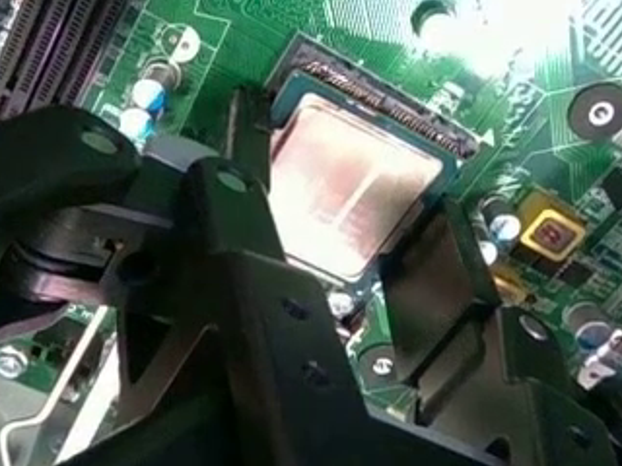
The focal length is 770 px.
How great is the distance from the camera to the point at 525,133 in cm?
15.3

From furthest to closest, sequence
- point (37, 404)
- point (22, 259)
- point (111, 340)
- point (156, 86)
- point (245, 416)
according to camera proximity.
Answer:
point (37, 404) → point (111, 340) → point (156, 86) → point (22, 259) → point (245, 416)

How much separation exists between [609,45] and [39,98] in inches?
4.19

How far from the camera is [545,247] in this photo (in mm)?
159

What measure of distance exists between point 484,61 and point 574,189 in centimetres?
3.5

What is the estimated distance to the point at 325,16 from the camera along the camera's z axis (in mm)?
140

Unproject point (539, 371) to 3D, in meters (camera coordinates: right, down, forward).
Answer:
(0.034, 0.020, 0.115)

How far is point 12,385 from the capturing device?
19.5 cm

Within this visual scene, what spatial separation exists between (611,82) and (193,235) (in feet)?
0.30

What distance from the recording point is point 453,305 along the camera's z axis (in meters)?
0.13

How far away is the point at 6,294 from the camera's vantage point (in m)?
0.10

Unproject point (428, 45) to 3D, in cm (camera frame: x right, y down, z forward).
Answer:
(2.1, -3.4, 14.1)

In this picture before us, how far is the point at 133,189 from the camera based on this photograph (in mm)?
112

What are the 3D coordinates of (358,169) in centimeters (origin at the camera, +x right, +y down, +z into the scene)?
(0.9, -1.2, 15.1)

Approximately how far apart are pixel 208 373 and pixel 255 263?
1.5 cm

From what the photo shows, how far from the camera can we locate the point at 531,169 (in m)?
0.16

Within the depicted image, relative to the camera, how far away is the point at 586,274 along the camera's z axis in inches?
6.76

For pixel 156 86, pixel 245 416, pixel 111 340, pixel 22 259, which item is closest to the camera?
pixel 245 416

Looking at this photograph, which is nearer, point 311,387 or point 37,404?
point 311,387

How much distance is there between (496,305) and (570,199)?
0.144 ft

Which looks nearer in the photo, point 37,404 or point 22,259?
point 22,259

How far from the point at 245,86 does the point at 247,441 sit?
85mm

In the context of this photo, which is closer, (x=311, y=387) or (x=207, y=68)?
(x=311, y=387)
